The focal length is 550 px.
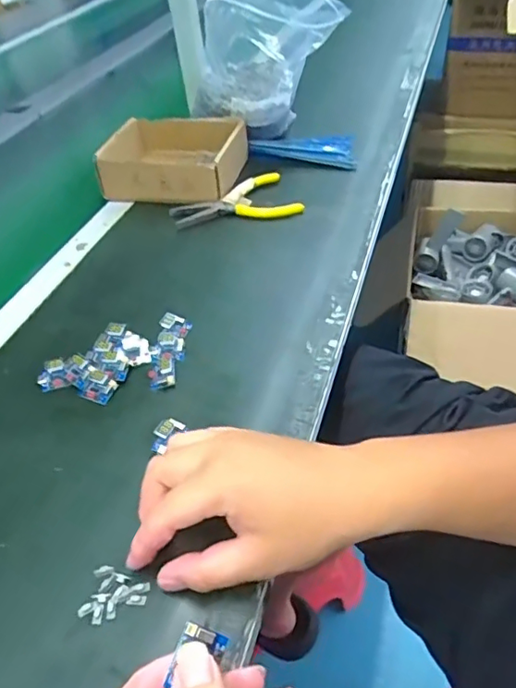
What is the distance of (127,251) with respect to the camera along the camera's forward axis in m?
0.62

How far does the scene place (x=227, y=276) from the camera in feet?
1.94

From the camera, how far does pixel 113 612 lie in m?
0.33

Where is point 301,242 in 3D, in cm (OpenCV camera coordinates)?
(5.0, -11.5, 62.9)

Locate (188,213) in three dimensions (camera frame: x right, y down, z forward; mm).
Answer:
(-85, -160, 676)

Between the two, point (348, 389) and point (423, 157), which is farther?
point (423, 157)

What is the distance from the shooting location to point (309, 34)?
0.71 metres

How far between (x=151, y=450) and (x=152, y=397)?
5.6 centimetres

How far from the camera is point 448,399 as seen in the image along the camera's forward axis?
0.50 meters

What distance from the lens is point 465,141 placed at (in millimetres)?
1740

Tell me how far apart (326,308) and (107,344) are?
8.11 inches

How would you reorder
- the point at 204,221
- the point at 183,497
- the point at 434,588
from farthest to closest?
the point at 204,221
the point at 434,588
the point at 183,497

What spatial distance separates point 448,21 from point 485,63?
0.17 meters

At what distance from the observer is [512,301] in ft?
3.57

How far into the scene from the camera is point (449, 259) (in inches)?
49.34

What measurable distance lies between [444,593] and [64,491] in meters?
0.32

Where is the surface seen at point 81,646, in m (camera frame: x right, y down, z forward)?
(-0.102, 0.175, 0.319)

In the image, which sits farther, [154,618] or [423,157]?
[423,157]

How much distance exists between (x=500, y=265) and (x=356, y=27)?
644 mm

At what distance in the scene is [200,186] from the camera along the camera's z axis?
2.262 feet

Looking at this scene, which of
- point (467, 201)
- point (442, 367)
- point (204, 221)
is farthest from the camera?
point (467, 201)

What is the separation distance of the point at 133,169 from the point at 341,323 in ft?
1.17

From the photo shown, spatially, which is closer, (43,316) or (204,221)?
(43,316)
